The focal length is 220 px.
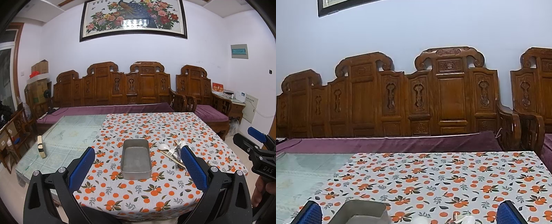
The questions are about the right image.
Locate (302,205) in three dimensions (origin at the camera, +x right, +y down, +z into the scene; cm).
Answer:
(-37.2, 29.7, 58.8)

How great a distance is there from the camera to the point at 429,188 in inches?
25.47

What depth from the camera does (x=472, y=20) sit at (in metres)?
1.502

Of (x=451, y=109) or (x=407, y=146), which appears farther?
(x=451, y=109)

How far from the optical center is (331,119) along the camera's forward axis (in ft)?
5.815

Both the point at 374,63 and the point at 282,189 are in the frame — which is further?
the point at 374,63

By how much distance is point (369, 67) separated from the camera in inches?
66.99

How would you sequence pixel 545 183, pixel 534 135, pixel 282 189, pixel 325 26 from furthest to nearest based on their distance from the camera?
pixel 325 26 → pixel 534 135 → pixel 282 189 → pixel 545 183

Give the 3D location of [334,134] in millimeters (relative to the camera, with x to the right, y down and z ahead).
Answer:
(-682, 184, 1756)

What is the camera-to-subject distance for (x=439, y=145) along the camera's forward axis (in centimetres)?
132.8

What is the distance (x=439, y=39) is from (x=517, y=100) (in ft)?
2.405

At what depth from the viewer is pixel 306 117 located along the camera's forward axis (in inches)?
72.32

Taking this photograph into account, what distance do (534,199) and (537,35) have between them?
137.7 centimetres

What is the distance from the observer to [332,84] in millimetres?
1791

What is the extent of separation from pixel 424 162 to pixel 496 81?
0.957m

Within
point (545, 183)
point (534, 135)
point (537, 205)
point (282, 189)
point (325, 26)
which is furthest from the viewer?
point (325, 26)

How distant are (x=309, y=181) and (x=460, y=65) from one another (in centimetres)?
126.6

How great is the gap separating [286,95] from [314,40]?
62.8cm

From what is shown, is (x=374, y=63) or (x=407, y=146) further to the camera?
(x=374, y=63)

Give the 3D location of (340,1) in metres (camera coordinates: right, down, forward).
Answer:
(-0.644, -1.024, 1.675)

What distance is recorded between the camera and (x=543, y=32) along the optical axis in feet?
4.551

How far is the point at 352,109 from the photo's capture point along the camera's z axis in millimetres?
1732

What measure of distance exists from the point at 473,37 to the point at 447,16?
252mm
